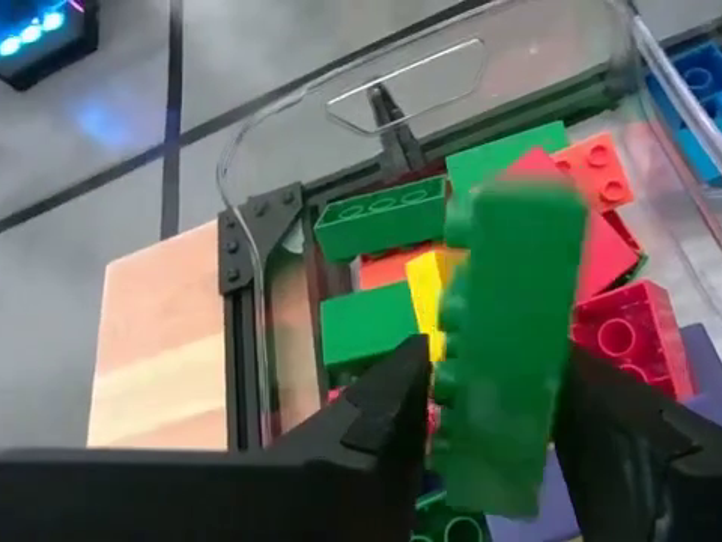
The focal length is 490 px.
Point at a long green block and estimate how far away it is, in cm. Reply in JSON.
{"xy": [510, 331], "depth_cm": 8.0}
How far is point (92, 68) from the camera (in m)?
2.329
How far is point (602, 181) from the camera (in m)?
0.208
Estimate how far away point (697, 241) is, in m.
0.238
